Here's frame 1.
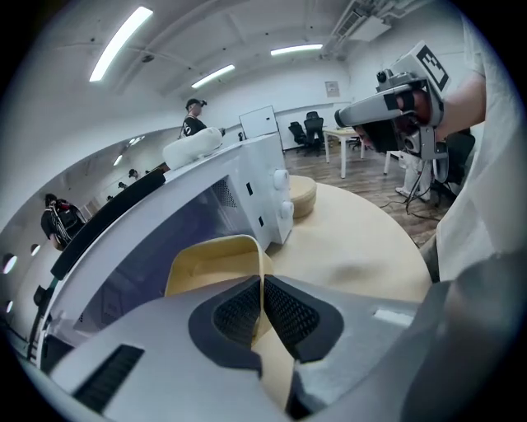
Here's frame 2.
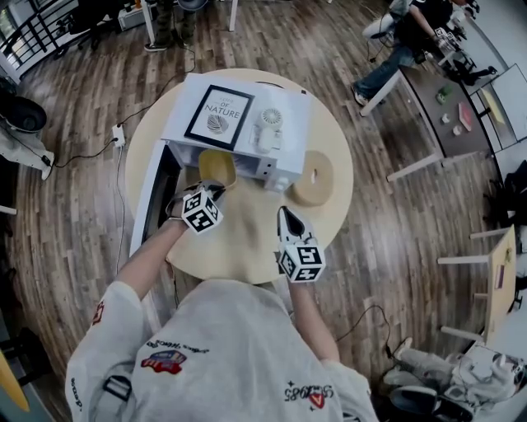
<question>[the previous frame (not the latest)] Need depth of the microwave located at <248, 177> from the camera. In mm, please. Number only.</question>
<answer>210</answer>
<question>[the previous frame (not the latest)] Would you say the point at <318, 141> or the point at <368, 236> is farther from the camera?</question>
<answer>point at <318, 141></answer>
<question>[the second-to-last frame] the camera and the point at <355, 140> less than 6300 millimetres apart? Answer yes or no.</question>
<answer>yes</answer>
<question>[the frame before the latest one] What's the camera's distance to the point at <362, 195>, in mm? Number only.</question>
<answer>1572</answer>
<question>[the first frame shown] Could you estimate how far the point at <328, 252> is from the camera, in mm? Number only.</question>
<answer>273</answer>
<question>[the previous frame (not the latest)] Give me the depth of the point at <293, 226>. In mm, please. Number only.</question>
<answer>368</answer>
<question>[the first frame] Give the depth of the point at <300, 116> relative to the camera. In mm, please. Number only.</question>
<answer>3616</answer>
